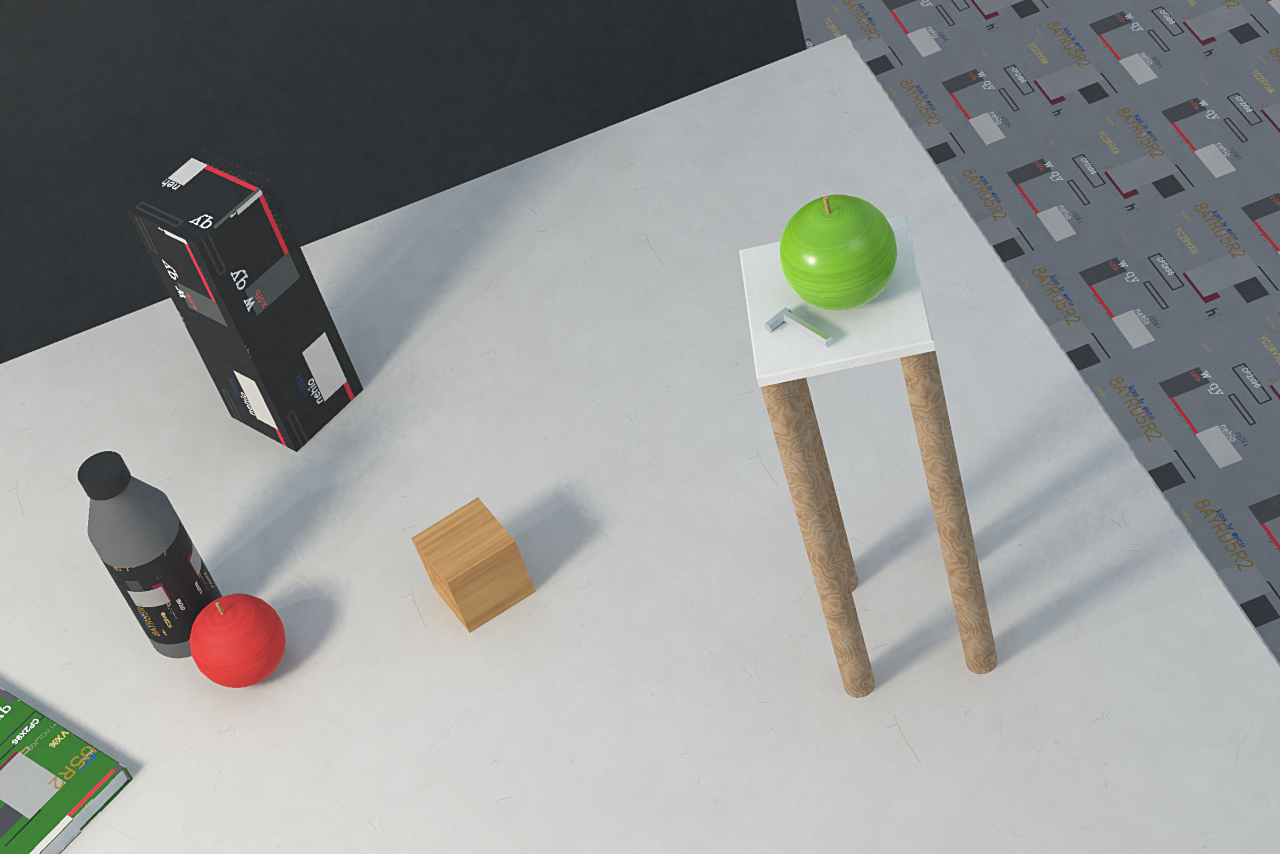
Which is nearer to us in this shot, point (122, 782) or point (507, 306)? Point (122, 782).
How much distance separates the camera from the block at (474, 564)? Roughly 1.52 m.
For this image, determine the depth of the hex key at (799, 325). Roughly 1.26 m.
